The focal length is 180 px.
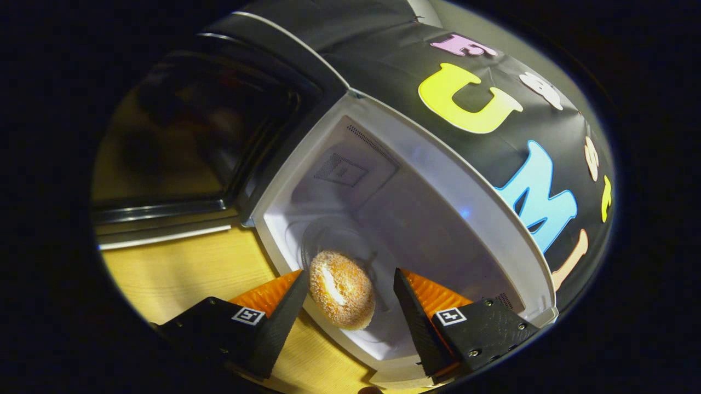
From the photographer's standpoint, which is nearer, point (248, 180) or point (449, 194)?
point (449, 194)

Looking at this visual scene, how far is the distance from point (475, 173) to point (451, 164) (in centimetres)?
1.7

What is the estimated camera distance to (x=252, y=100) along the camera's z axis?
9.1 cm

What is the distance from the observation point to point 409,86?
1.532 feet

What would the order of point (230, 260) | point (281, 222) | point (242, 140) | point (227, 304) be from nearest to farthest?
point (227, 304), point (242, 140), point (230, 260), point (281, 222)

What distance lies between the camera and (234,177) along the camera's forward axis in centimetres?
14.5

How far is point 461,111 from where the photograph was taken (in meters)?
0.382

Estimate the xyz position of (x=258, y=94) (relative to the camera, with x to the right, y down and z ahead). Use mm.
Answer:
(-65, -86, 89)

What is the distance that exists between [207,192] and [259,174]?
0.202 ft

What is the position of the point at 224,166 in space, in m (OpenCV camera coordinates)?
(-0.117, -0.036, 0.127)

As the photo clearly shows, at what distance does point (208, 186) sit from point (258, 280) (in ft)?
0.430

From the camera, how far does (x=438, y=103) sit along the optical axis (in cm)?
41.7

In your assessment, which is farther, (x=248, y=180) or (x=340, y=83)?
(x=248, y=180)

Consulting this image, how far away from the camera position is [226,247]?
0.163 m

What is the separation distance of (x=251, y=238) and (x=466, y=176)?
0.812 feet

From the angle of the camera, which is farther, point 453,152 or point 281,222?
point 281,222

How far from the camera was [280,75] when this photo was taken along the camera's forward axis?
83 millimetres

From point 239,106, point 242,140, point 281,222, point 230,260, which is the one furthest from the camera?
point 281,222

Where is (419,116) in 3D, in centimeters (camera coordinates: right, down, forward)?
(21.4, -30.2, 46.0)

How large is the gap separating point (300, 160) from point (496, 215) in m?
0.177

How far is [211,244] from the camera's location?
14.8 centimetres

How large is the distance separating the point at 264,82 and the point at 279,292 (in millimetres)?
165

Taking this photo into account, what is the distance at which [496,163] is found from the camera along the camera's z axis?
0.363 m
